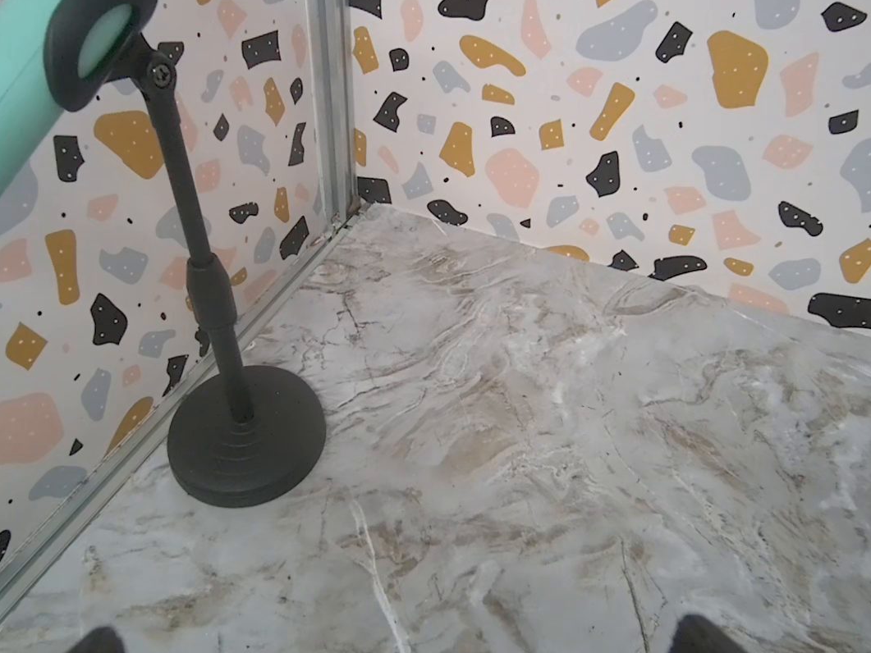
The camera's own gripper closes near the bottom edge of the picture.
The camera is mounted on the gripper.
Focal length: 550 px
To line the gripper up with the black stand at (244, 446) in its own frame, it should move 10.7 cm left and 15.1 cm down.
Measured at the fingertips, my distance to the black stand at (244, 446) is 31.1 cm.
